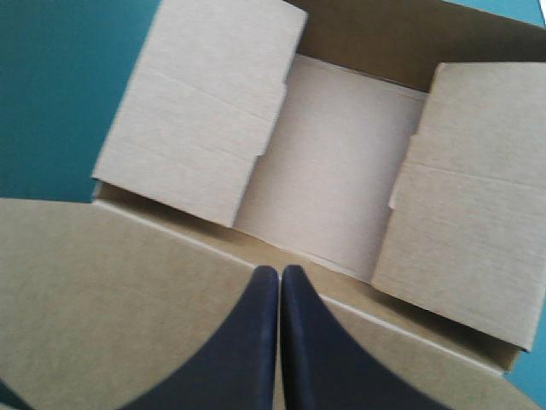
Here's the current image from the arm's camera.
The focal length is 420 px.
Q1. From where this photo was taken, how far away is the surface at (441, 84)? No need to be exact.
A1. 295 mm

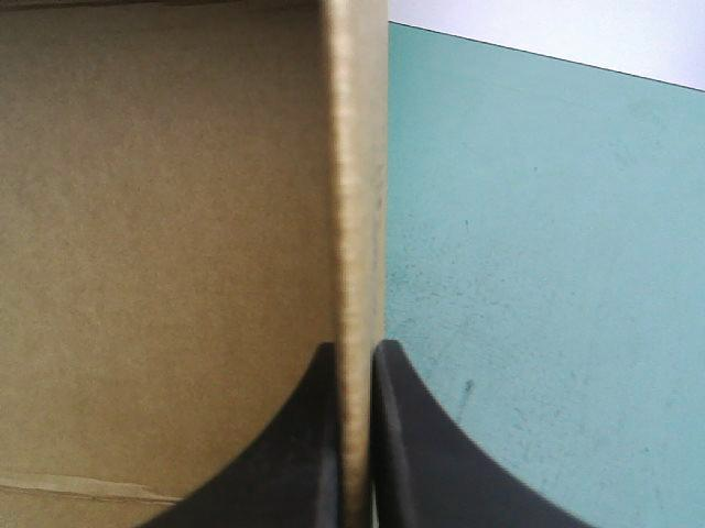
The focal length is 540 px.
Q2. From where this photo was taken, how far away is the surface at (490, 119)? No need to be exact.
A2. 548 mm

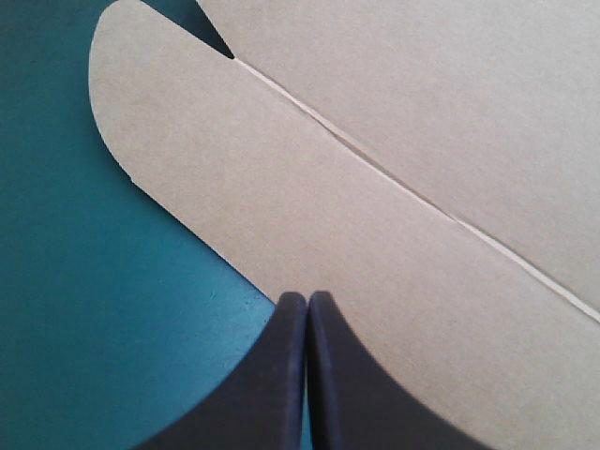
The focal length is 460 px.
Q3. From where this photo was taken, how far away is the surface at (509, 134)? No need to be exact.
A3. 300 mm

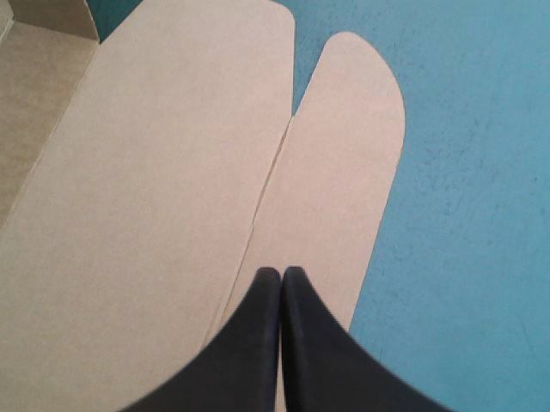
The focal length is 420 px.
Q4. From where this photo was taken, how far away is the surface at (127, 303)? No need to be exact.
A4. 334 mm

